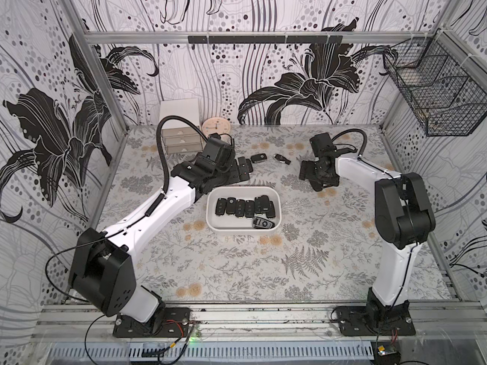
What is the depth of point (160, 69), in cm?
105.5
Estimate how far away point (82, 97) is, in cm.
95.9
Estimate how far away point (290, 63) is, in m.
1.04
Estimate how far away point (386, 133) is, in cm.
126.9
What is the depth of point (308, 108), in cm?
120.3
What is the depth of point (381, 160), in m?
1.11
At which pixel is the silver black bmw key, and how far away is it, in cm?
(258, 222), 92.7 cm
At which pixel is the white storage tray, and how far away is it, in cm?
(227, 222), 94.3 cm
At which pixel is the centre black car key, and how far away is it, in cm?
(249, 206), 96.0 cm
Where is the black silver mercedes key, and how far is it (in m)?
(280, 157), 1.107 m
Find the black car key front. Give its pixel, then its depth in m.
(239, 204), 0.968 m
